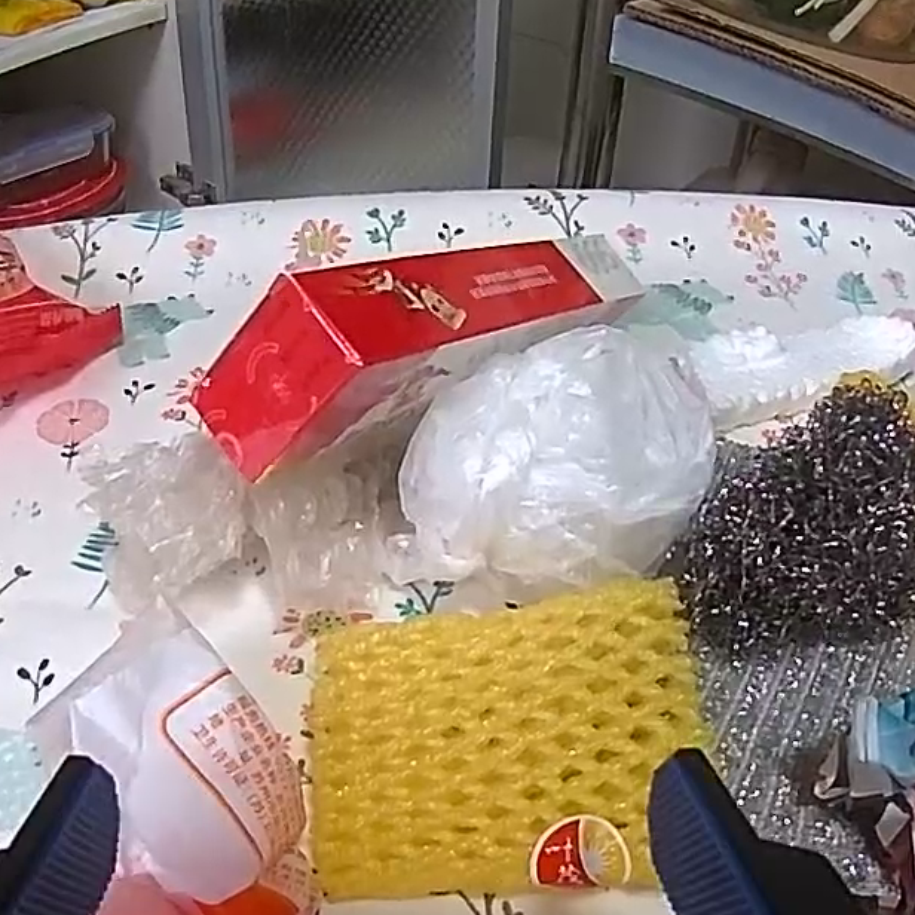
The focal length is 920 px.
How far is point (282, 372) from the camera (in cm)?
16.6
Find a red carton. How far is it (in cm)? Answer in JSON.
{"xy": [382, 349], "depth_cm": 16.3}
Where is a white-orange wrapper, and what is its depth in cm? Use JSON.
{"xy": [204, 758], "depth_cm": 14.6}
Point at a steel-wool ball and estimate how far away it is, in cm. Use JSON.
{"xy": [820, 513], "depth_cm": 17.2}
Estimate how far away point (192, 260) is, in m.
0.316
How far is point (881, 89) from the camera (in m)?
0.430
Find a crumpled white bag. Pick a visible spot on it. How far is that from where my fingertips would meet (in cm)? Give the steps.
Where the fingertips would meet: pixel (387, 768), depth ≈ 13.1 cm
Crumpled white bag: pixel (553, 446), depth ≈ 18.7 cm
Forward = object depth - fingertip depth = 18.7 - 13.1 = 5.6 cm
Right of the fingertips ≈ 3.4 cm
Down from the fingertips ≈ -5.2 cm
Distance = √(forward² + right² + down²) = √(5.6² + 3.4² + (-5.2)²) = 8.4 cm
